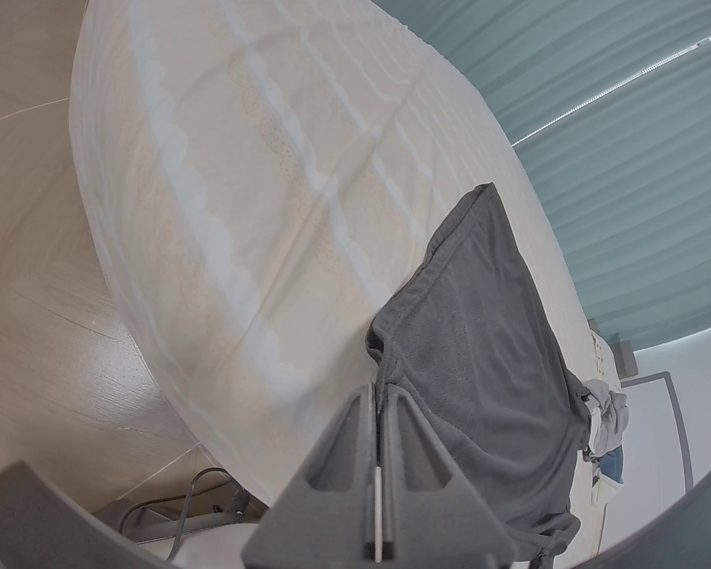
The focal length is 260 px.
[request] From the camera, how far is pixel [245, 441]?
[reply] ~4.7 in
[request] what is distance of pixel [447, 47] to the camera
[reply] ~47.2 in
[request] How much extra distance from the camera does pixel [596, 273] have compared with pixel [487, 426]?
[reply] ~41.8 in
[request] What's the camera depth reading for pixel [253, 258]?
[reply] ~4.7 in
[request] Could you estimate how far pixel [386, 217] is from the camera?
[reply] ~7.4 in
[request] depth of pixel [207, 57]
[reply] ~4.6 in
